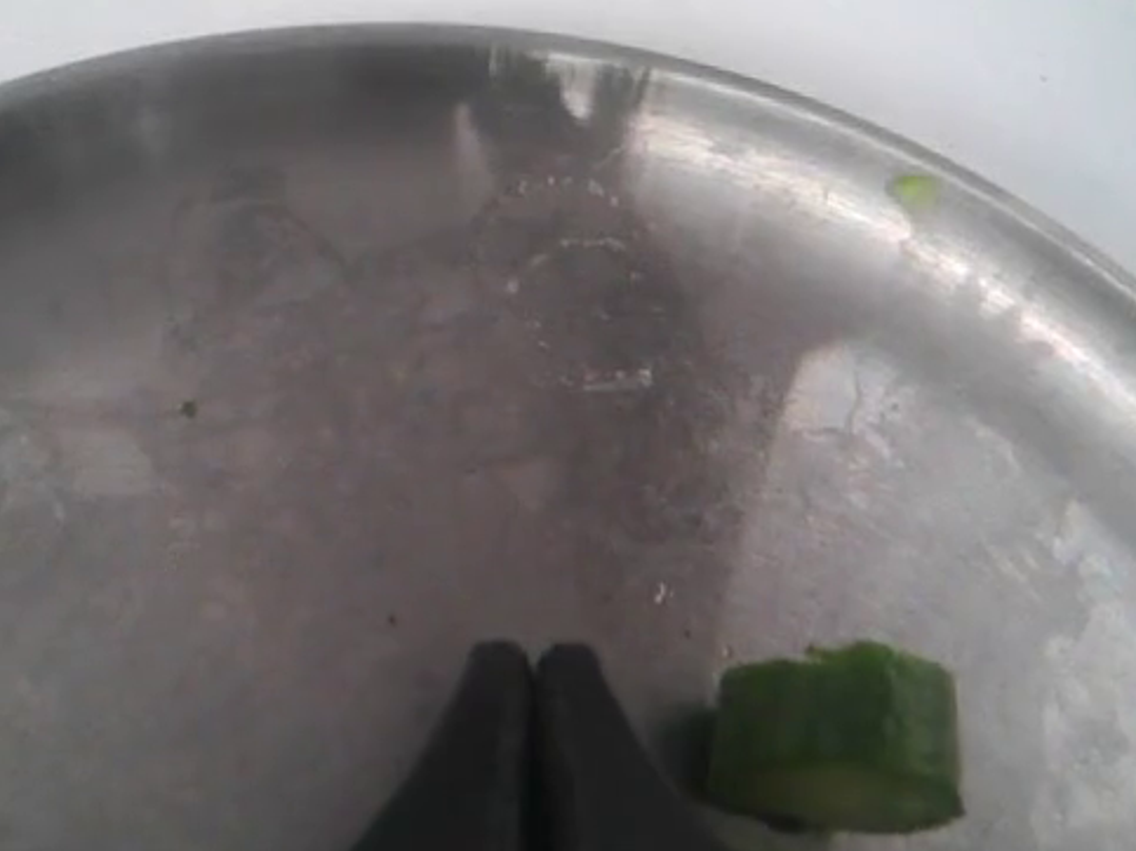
Suppose the robot wants the plate at (248, 372) dead centre in its view. Should it rotate the camera left or right?

Left.

A person stands in front of the camera, facing it. Which of their hands, left or right, is nearer to the plate at (248, 372)?

Right.

